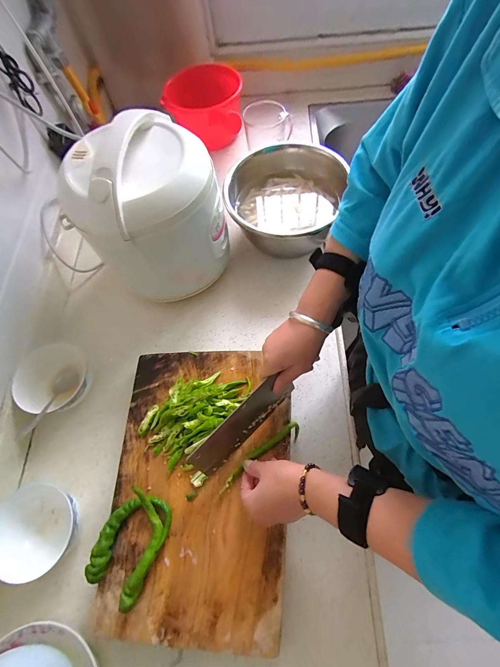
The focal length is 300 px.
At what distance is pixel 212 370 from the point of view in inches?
19.44

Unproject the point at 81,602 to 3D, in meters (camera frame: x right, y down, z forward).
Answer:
(-0.231, 0.370, 0.392)

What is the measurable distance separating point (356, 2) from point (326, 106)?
0.672 feet

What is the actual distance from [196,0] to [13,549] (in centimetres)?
122.2

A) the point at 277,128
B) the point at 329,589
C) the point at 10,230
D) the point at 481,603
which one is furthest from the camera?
the point at 277,128

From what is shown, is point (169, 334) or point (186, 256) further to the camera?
point (169, 334)

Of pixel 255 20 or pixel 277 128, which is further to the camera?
pixel 255 20

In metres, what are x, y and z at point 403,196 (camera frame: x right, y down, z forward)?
(0.113, -0.098, 0.227)

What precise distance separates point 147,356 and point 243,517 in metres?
0.296

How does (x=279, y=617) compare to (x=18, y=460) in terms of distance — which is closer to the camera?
(x=279, y=617)

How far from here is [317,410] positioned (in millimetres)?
481

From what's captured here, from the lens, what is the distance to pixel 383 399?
0.337 meters

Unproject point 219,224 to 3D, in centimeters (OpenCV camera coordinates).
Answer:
(-5.0, -17.7, 52.8)

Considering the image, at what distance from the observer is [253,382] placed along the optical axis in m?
0.473

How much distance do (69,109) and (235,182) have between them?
394mm

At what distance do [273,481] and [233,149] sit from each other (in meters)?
0.811

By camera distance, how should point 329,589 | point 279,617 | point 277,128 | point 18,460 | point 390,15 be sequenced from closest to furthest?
point 279,617, point 329,589, point 18,460, point 277,128, point 390,15

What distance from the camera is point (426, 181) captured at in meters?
0.212

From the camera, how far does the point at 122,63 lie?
0.884m

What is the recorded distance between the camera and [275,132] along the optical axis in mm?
667

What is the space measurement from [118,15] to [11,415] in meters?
0.848

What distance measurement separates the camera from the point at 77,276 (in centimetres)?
64.4

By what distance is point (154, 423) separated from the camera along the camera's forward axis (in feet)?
1.495
